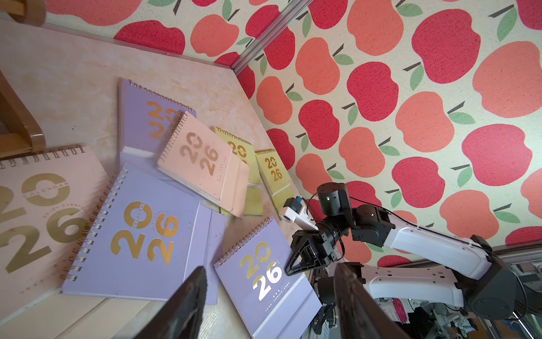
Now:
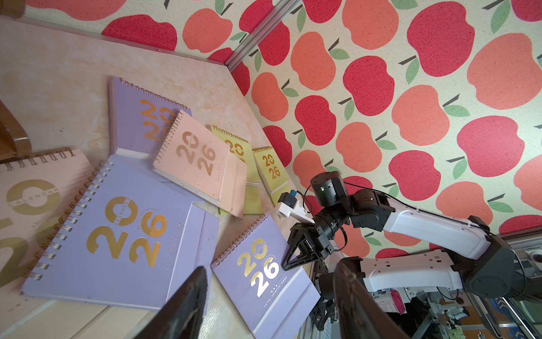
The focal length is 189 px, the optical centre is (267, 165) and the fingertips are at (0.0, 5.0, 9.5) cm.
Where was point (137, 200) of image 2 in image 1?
[151, 203]
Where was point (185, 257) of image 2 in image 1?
[195, 254]
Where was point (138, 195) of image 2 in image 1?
[151, 199]
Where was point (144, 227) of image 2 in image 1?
[158, 228]
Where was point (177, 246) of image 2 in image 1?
[188, 244]
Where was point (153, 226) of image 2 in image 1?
[166, 227]
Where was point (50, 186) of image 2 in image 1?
[61, 180]
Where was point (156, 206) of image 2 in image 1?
[168, 208]
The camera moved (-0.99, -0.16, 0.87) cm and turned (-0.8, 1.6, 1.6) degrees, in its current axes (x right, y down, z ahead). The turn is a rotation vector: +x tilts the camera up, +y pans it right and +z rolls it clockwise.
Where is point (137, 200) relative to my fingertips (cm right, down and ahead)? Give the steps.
Same point in image 1: (151, 203)
Lens distortion: small
With the camera's turn undone = (151, 203) rotated by (0.8, -1.6, -1.6) degrees = (145, 204)
Parallax in x = 145 - 137 = 8 px, too small to triangulate
Estimated depth ≈ 26.6 cm
Right of the camera ≈ -18.2 cm
Down from the camera ≈ 4.5 cm
From the fingertips = (right, down, depth) - fingertips = (-18.2, 4.5, 26.6) - (0.0, 5.0, 9.5) = (-18.2, -0.5, 17.1) cm
Between the fingers? no
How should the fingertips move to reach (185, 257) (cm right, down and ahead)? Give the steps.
Same point in image 1: (195, 254)
Lens distortion: small
With the camera's turn undone = (195, 254) rotated by (0.8, -1.6, -1.6) degrees = (192, 254)
Parallax in x = 192 - 185 = 7 px, too small to triangulate
Estimated depth ≈ 29.9 cm
Right of the camera ≈ -13.0 cm
Down from the camera ≈ 13.6 cm
From the fingertips = (right, down, depth) - fingertips = (-13.0, 13.6, 29.9) - (0.0, 5.0, 9.5) = (-13.0, 8.6, 20.4) cm
Between the fingers? no
